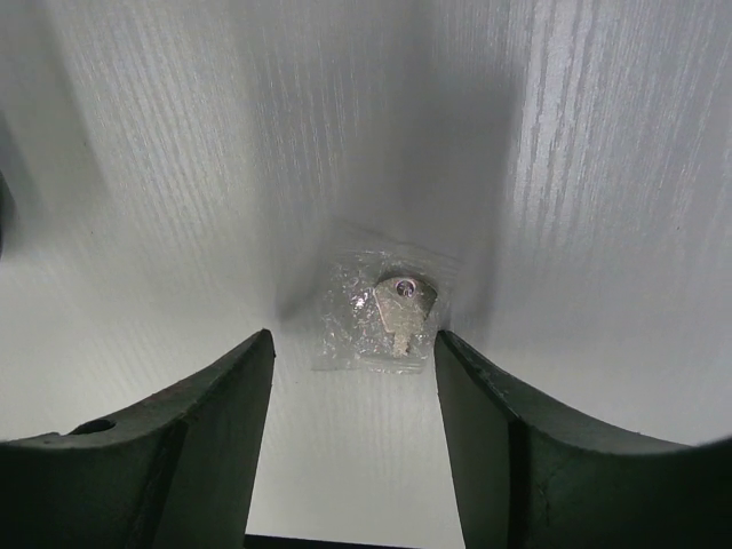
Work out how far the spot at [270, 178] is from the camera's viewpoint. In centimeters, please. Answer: 12.4 cm
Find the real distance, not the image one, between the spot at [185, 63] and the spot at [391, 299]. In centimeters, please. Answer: 8.6 cm
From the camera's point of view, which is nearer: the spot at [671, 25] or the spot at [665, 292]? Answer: the spot at [671, 25]
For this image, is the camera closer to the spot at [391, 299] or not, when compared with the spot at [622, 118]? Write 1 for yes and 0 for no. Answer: 0
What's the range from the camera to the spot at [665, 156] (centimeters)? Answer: 10.8 cm
